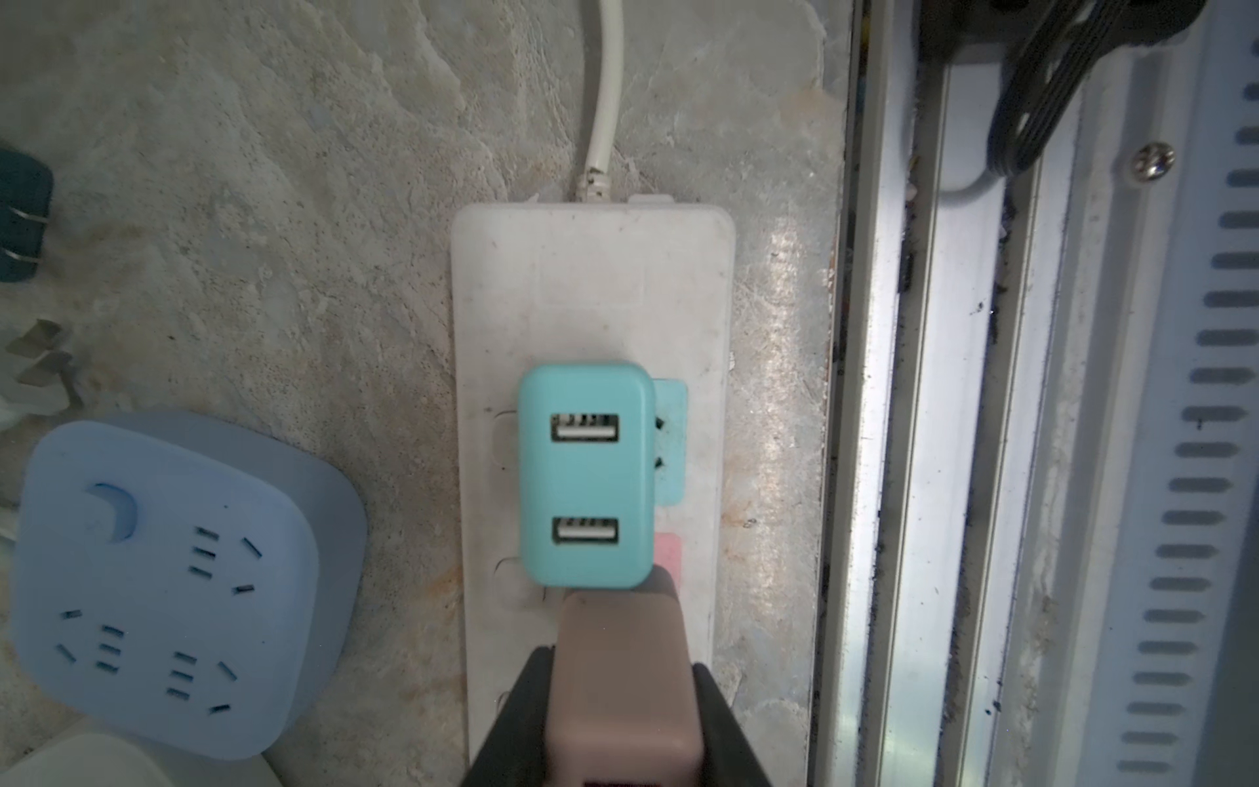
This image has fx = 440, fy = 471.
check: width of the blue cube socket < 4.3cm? yep
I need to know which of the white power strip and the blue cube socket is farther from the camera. the white power strip
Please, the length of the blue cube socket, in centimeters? approximately 4cm
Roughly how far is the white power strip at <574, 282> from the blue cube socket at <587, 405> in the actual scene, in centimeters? approximately 5cm
